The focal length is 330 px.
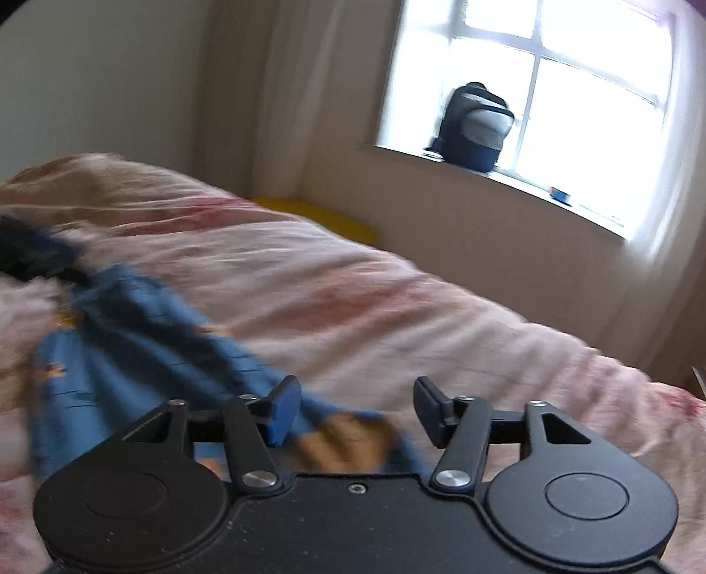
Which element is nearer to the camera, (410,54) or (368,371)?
(368,371)

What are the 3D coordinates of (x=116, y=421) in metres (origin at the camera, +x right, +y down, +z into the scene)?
(-0.148, 0.071, 0.153)

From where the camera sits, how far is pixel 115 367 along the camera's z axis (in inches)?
7.21

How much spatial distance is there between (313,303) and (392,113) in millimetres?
1496

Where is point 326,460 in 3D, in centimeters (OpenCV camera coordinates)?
(-1.7, 8.5, 16.5)

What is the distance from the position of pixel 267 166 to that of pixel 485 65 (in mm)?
1519

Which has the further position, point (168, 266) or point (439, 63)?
point (439, 63)

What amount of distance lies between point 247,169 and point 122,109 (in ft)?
3.195

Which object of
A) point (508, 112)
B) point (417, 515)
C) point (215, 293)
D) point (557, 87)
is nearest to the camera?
point (417, 515)

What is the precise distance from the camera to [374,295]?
29.4cm

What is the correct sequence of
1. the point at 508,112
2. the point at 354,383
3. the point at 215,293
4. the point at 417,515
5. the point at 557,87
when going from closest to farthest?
the point at 417,515 < the point at 354,383 < the point at 215,293 < the point at 508,112 < the point at 557,87

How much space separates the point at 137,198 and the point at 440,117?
1.466 metres

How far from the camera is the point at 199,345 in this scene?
0.203 m

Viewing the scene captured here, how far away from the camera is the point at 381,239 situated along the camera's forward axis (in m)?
1.630

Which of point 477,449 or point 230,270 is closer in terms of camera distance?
point 477,449

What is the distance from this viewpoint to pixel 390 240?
1.607 m

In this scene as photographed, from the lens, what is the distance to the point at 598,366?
242mm

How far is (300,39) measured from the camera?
1253 mm

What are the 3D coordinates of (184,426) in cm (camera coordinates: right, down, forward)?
(-4.5, 3.2, 7.3)

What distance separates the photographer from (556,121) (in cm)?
148.9

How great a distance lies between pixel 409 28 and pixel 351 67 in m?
0.374

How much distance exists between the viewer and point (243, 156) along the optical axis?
5.846 feet
